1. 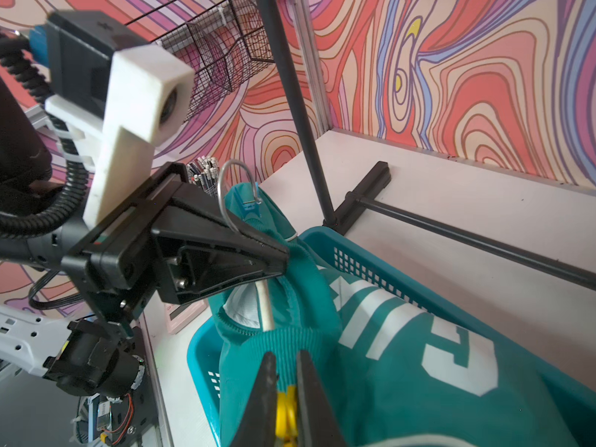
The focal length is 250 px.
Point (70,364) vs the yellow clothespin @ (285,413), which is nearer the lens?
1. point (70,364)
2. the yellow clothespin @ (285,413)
2
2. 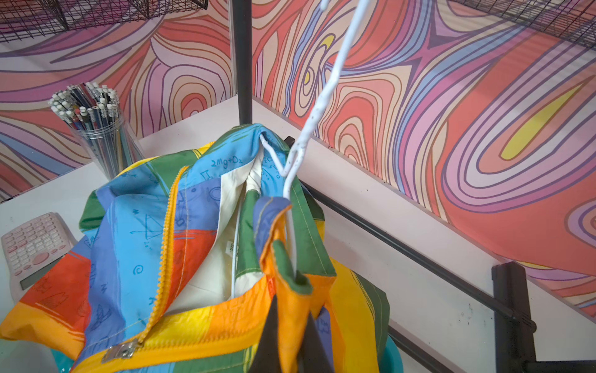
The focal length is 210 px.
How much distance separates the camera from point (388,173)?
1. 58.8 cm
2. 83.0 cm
1
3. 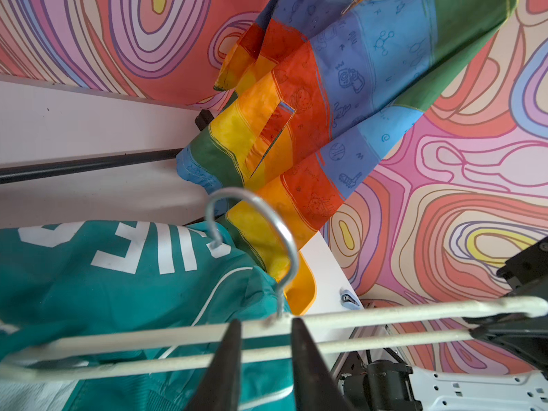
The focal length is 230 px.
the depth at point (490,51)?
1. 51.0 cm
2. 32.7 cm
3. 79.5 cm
1
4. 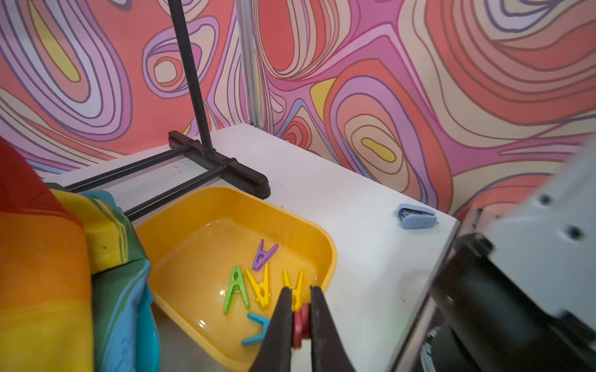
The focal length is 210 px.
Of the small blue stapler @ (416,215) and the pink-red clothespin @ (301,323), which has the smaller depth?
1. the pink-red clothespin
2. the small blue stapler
1
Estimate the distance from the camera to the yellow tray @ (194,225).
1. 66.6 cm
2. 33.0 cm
2
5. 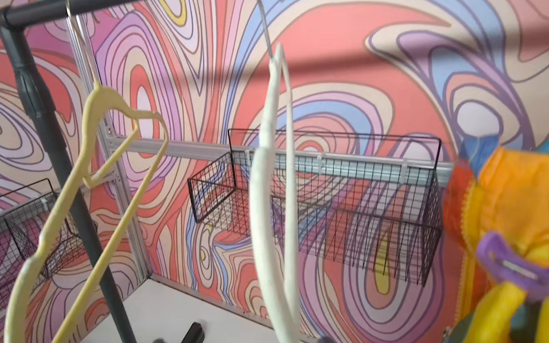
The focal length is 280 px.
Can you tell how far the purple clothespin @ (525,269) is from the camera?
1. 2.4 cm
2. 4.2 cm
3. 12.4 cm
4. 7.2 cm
3
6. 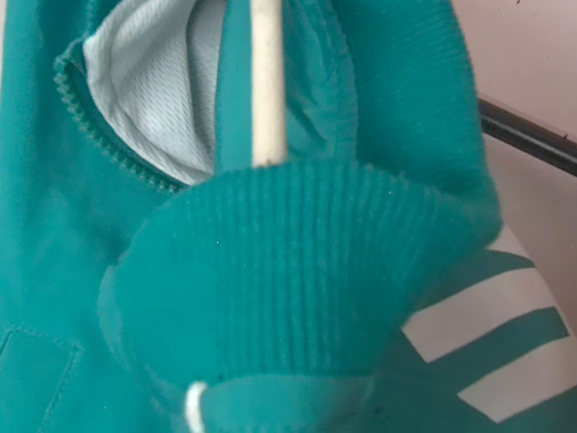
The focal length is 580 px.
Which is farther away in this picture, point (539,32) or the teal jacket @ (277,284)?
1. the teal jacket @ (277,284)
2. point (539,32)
2
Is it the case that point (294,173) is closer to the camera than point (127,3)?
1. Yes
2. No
1
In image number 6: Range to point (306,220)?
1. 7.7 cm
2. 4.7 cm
1
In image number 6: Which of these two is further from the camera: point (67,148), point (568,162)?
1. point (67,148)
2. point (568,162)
2
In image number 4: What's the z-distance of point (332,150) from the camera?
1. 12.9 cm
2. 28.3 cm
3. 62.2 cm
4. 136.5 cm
3
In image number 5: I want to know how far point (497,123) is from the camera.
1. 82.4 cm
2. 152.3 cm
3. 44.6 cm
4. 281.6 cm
3
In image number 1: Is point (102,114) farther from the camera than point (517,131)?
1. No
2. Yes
1
